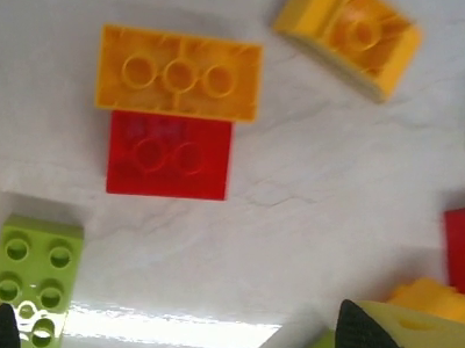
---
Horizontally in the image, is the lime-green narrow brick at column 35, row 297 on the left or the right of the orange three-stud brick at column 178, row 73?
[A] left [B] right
A
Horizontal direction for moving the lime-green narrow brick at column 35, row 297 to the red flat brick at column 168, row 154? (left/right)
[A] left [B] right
B
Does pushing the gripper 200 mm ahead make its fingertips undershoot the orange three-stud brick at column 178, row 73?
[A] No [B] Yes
A
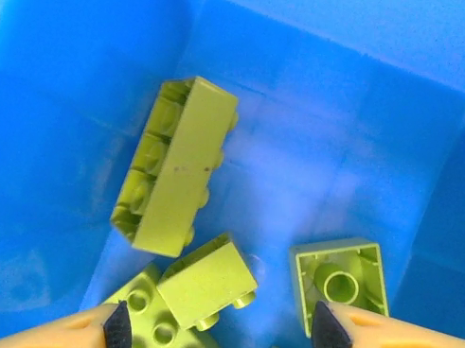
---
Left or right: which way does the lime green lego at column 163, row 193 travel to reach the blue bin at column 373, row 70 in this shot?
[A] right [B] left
A
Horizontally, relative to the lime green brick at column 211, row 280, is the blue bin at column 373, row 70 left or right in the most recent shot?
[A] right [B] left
A
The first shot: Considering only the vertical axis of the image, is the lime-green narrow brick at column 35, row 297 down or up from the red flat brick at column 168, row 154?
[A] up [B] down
B
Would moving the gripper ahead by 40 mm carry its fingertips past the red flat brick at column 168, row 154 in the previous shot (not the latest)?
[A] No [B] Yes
A
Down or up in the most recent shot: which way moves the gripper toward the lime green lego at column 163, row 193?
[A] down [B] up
B
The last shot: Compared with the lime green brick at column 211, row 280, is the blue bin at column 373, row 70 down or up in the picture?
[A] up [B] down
A
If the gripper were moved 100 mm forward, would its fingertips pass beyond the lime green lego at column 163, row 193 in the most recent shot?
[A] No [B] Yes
B
